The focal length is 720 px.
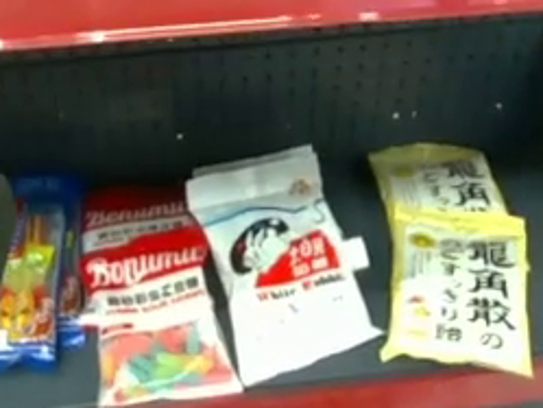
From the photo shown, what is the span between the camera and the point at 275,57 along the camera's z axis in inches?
28.79

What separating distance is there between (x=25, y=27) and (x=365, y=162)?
552 mm

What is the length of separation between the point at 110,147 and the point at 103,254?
0.472 ft

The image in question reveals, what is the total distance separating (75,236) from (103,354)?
157mm

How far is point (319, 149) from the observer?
823 mm

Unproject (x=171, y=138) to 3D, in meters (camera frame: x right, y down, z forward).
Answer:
(-0.110, -0.070, 0.781)

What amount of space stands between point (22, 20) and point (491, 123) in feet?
2.050

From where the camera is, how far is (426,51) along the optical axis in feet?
2.473

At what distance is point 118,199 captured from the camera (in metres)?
0.786

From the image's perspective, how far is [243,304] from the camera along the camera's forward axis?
2.147ft

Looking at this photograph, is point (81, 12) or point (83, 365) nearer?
point (81, 12)

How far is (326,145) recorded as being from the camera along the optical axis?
823mm

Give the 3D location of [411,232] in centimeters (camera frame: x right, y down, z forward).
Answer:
(14.2, 3.1, 73.3)

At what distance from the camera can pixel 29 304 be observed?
2.116 feet

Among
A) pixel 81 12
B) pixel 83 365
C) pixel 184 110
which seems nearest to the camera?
pixel 81 12

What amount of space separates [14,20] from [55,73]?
38.5 cm

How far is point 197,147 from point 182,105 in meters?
0.058

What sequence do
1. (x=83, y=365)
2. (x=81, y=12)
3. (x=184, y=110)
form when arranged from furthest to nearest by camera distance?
(x=184, y=110), (x=83, y=365), (x=81, y=12)

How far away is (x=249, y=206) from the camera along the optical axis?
2.336ft

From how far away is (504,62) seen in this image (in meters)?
0.778

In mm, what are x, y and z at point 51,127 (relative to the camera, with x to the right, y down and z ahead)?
(-231, -79, 744)

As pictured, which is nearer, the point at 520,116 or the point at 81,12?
the point at 81,12
